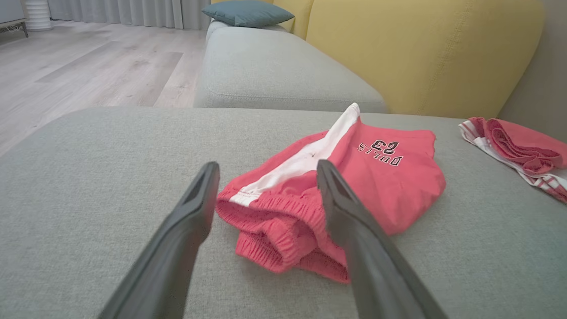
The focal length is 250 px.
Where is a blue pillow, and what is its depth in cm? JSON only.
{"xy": [242, 13], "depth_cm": 156.1}
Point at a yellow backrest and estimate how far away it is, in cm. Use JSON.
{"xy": [434, 35], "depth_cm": 62.4}
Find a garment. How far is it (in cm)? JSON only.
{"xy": [269, 202], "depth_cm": 19.6}
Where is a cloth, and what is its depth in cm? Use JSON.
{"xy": [529, 154], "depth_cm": 34.6}
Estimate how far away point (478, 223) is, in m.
0.263
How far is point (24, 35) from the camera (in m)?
2.250
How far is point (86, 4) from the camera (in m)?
3.057
